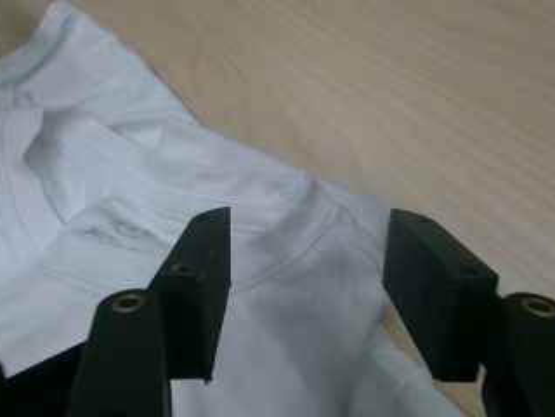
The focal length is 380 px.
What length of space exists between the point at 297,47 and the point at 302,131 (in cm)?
5.0

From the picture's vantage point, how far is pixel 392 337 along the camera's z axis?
0.13 meters

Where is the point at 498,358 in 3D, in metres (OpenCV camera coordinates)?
(0.038, 0.026, 0.064)

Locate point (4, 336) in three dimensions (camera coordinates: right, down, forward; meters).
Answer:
(-0.095, 0.044, 0.128)

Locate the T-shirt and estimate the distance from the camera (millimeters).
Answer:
(80, 198), 170 millimeters

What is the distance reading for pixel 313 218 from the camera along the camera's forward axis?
5.24 inches

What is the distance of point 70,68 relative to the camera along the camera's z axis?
0.21 meters

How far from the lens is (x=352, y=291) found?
12.8 cm

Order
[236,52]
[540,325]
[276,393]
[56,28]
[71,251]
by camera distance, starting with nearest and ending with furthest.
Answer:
[540,325] < [276,393] < [71,251] < [236,52] < [56,28]

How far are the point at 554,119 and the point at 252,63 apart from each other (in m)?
0.14

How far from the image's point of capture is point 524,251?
0.471ft

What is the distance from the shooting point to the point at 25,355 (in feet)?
0.35

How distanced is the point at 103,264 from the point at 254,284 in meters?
0.06

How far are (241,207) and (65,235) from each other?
0.229 ft

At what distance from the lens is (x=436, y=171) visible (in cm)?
15.9

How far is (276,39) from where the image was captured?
195mm

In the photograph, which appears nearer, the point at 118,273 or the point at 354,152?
the point at 118,273

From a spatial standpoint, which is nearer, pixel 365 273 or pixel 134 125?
pixel 365 273
